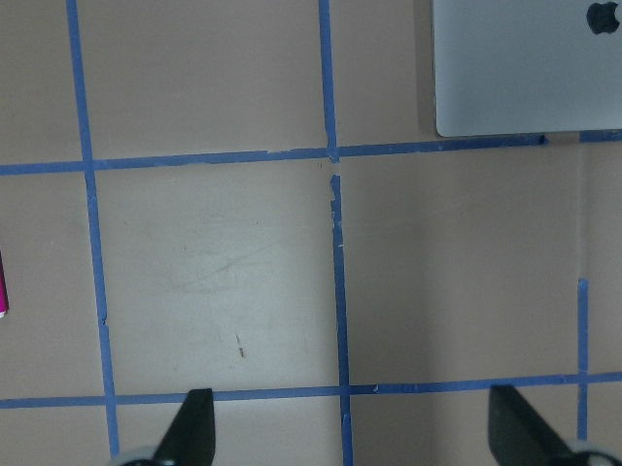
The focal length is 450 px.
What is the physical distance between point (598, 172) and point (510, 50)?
5.68 inches

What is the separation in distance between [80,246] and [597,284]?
1.686ft

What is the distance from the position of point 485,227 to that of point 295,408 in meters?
0.263

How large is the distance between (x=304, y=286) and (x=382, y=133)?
0.553 feet

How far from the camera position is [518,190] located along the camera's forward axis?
43.6 cm

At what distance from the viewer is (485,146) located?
17.04 inches

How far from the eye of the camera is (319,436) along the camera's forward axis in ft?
1.523

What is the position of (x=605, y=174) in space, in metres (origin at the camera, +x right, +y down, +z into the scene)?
(0.282, -0.058, 0.433)

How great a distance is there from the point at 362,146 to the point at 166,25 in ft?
0.720

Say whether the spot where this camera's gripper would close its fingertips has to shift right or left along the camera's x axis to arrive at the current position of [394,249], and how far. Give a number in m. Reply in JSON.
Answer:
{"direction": "right", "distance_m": 0.067}

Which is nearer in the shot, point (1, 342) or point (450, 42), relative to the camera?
point (450, 42)

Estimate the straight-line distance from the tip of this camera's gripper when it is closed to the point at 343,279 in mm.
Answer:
290

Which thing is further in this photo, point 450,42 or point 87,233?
point 87,233

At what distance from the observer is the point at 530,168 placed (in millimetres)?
434

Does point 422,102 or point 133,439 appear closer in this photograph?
point 422,102

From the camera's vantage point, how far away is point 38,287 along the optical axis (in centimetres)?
45.4

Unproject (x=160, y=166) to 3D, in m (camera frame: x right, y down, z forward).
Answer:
(-0.150, -0.067, 0.441)

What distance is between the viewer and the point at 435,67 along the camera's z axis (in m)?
0.421

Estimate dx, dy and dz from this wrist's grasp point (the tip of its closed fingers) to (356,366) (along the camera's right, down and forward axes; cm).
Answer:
(3.1, 7.6, 29.7)

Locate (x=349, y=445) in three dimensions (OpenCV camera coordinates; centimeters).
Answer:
(3.7, 21.7, 46.4)

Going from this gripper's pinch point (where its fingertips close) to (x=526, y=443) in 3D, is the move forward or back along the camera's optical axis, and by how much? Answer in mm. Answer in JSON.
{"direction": "back", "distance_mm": 42}

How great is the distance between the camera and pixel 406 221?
0.442m

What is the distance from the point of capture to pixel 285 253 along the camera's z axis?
0.448 metres

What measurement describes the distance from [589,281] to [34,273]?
55.3 centimetres

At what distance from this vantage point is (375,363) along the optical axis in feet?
1.497
